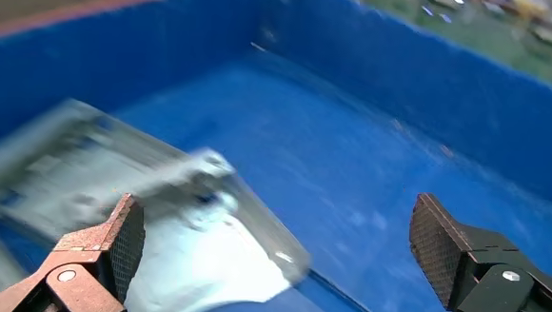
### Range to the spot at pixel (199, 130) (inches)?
Roughly 14.4 inches.

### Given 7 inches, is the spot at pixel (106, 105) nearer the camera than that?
No.

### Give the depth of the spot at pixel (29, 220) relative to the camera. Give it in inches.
Roughly 9.9 inches.

